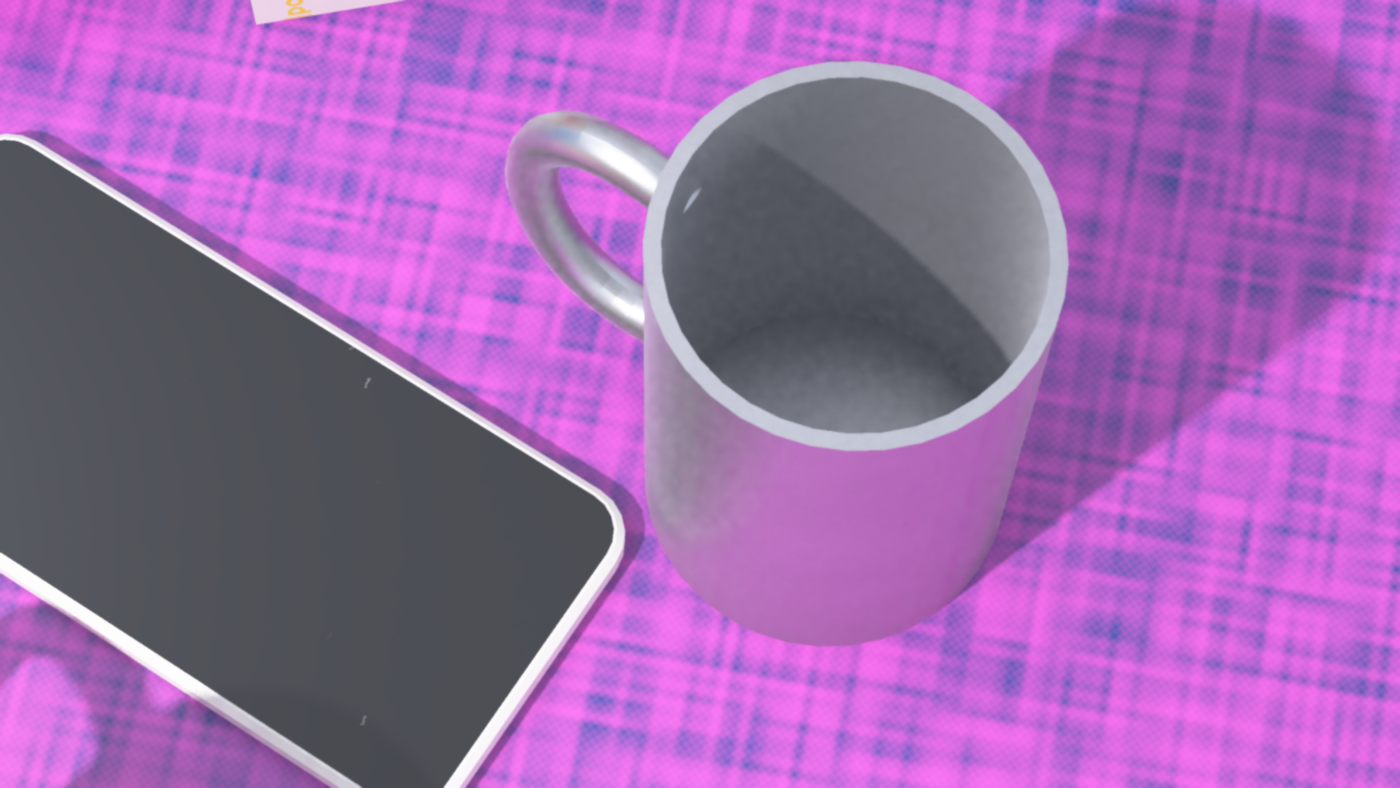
- the mug seen at 826,318 depth (from camera): 676 millimeters
- less depth (the spot at 581,66 vs the spot at 1046,288): The spot at 1046,288
- camera range to the spot at 1188,79: 701 millimeters
- the spot at 1063,320 distance from viewpoint: 681 millimeters
- deeper object, the spot at 601,366 vs the spot at 1040,333: The spot at 601,366
- the spot at 942,19 depth value: 706 millimeters
